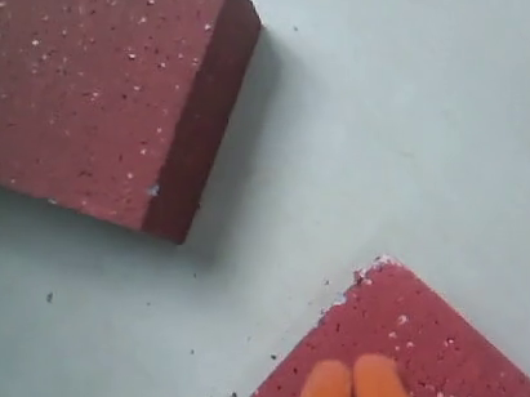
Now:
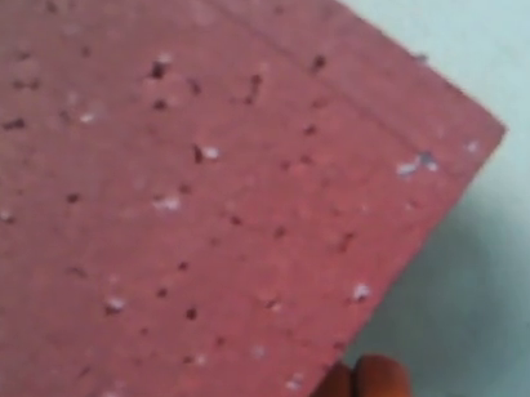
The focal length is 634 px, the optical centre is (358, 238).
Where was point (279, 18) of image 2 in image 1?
out of view
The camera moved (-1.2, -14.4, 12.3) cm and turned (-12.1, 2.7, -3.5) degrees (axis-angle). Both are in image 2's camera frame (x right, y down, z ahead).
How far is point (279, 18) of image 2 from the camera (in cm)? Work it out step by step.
Match in image 1: out of view, so can't triangulate
Estimated depth: about 7.0 cm
